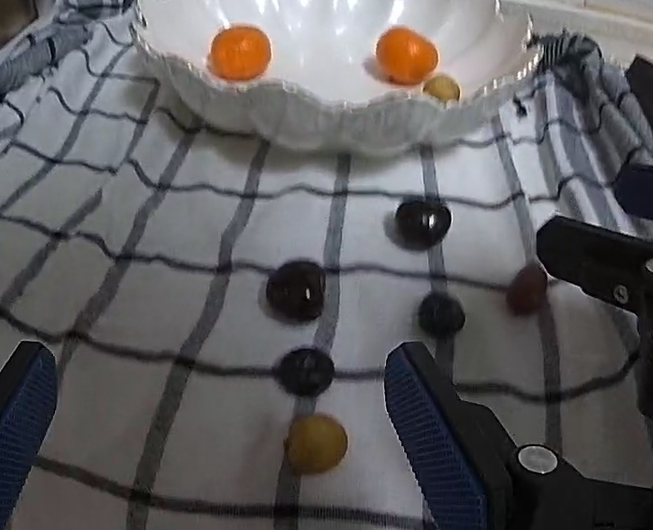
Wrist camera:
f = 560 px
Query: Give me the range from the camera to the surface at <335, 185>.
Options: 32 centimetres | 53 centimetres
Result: 32 centimetres
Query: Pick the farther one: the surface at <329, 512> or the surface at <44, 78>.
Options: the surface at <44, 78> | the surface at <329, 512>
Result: the surface at <44, 78>
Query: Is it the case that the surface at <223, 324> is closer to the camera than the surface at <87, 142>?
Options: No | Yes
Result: Yes
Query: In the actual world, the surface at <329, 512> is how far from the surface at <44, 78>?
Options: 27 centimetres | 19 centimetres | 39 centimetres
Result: 39 centimetres
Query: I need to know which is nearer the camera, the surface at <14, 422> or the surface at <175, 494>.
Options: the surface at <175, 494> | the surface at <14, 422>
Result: the surface at <14, 422>
